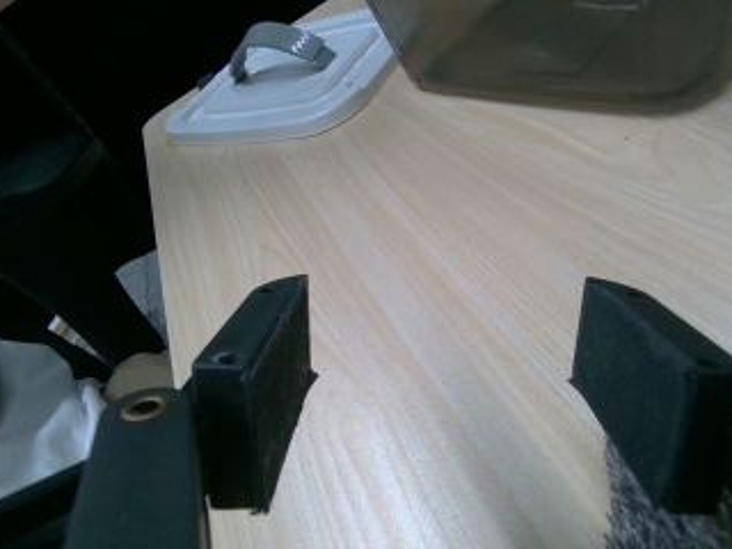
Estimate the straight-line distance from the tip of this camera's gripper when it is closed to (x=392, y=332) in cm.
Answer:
9.8

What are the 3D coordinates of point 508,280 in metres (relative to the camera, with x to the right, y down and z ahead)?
(0.058, 0.002, 0.197)

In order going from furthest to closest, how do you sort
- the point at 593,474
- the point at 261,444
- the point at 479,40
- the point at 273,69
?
the point at 273,69, the point at 479,40, the point at 593,474, the point at 261,444

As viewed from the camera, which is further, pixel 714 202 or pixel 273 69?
pixel 273 69

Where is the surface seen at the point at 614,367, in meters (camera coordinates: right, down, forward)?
(0.044, 0.017, 0.086)

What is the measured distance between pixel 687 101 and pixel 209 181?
317 mm

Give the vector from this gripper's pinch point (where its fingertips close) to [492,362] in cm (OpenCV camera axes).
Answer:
(3.0, 2.5, 6.5)

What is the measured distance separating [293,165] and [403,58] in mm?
101

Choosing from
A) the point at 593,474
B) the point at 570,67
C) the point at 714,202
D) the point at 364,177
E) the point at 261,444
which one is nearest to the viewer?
the point at 261,444

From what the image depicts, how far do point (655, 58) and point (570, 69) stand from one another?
0.040m

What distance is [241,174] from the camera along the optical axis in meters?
0.372

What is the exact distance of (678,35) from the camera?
0.619 ft

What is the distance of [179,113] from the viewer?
497 mm

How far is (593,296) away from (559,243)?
0.362 feet

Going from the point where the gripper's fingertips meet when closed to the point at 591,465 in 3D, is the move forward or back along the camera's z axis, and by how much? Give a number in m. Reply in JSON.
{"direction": "forward", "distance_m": 0.029}

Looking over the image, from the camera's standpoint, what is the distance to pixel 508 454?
0.503 feet

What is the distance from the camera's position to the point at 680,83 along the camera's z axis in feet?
0.672

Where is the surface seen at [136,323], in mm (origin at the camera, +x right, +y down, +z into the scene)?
(-241, 52, 538)

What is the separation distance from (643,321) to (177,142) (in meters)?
0.472

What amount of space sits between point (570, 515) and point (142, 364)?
35.6 centimetres

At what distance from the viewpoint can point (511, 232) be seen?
0.701ft

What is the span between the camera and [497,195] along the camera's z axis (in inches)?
9.16

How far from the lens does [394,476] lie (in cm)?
16.6

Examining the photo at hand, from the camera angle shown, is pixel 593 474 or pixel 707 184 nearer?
pixel 593 474

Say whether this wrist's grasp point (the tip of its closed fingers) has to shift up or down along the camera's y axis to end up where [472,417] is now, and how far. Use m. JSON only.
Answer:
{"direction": "down", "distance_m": 0.042}

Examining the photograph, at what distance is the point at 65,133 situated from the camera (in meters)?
0.436

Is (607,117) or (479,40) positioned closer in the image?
(607,117)
